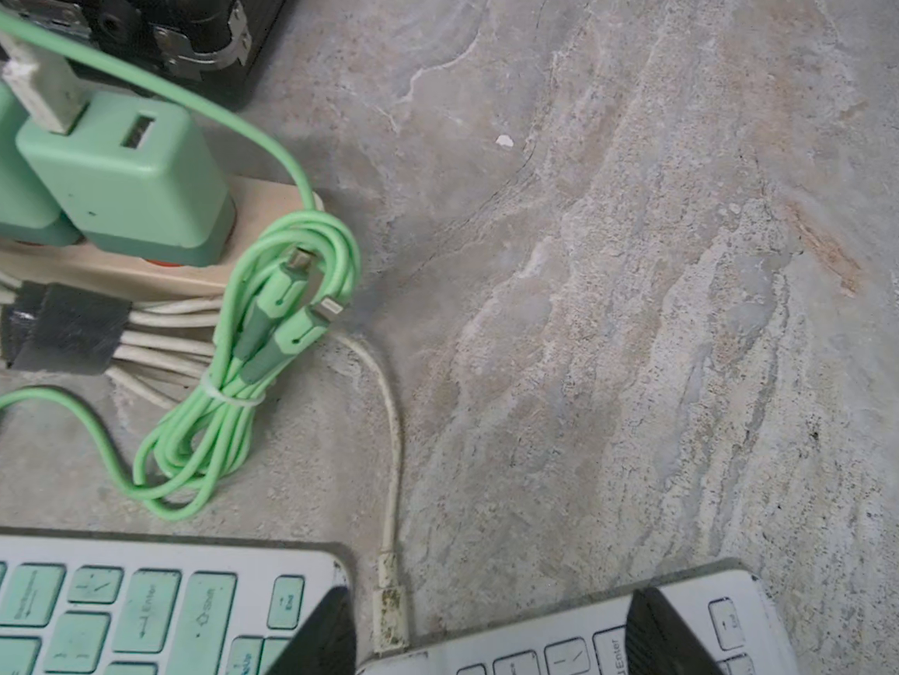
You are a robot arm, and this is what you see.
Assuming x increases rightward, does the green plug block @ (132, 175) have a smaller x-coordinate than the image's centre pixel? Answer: Yes
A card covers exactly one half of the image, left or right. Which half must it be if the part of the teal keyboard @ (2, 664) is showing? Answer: Right
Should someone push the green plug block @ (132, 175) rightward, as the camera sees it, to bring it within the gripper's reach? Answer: Yes
